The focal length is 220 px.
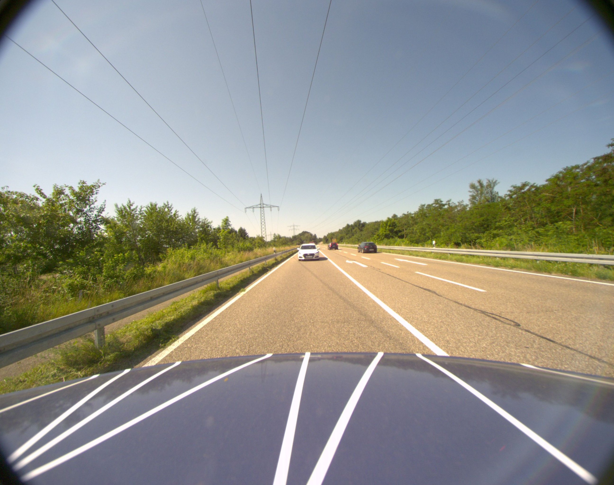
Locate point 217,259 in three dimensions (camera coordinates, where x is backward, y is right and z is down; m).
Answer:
(-16.04, -6.74, 1.10)

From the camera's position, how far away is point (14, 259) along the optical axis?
891 cm

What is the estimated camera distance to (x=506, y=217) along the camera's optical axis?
62.6 ft

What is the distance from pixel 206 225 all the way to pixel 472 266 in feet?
100

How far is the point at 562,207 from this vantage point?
17.1 m

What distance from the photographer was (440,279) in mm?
8602

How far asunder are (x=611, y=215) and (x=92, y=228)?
1209 inches

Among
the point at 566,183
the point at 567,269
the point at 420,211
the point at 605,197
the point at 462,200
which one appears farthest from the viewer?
the point at 420,211

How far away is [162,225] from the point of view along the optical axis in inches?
998

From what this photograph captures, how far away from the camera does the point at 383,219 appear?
46.5m

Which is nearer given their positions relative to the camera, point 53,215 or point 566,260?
point 566,260

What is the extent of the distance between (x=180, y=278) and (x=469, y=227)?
2742cm

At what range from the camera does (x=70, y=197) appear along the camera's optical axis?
9.59 m

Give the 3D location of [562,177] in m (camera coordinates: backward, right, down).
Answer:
(-16.56, 19.52, -5.14)

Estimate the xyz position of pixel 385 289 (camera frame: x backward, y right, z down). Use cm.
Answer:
(-719, 258, 150)

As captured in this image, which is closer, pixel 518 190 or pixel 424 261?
pixel 424 261

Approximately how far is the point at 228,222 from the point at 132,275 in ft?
57.3

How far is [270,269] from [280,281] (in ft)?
14.1

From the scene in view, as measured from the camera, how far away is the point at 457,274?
31.5ft

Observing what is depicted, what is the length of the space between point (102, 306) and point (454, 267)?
49.7 feet

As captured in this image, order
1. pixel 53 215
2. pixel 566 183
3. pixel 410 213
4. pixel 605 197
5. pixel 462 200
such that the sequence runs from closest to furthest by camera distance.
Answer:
pixel 53 215 < pixel 566 183 < pixel 605 197 < pixel 462 200 < pixel 410 213

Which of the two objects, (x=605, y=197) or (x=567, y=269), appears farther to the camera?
(x=605, y=197)

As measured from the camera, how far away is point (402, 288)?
7.32 metres
